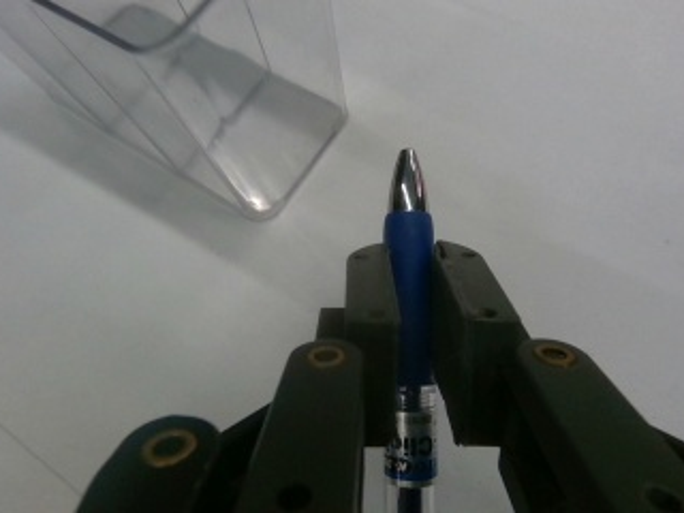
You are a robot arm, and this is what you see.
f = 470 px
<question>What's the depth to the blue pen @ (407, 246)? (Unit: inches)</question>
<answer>3.8</answer>
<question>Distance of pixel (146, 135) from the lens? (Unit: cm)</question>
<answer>15.8</answer>
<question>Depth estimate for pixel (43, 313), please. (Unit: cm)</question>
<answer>17.5</answer>
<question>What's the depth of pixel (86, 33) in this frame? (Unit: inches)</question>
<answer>4.0</answer>
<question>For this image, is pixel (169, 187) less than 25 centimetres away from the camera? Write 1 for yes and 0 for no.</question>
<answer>1</answer>
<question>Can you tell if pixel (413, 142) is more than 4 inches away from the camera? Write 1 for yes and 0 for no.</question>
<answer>1</answer>
